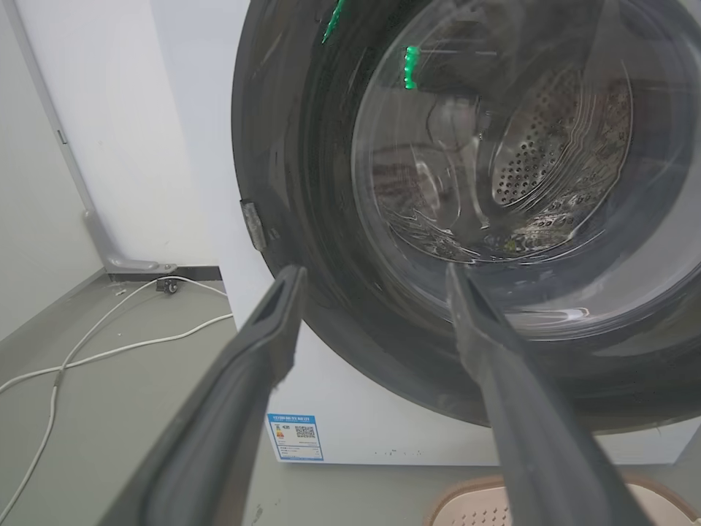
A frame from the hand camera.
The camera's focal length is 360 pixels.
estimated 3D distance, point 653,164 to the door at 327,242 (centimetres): 33
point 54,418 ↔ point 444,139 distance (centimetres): 91
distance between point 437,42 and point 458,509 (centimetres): 48
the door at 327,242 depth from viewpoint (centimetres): 35
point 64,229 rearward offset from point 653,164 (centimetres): 69
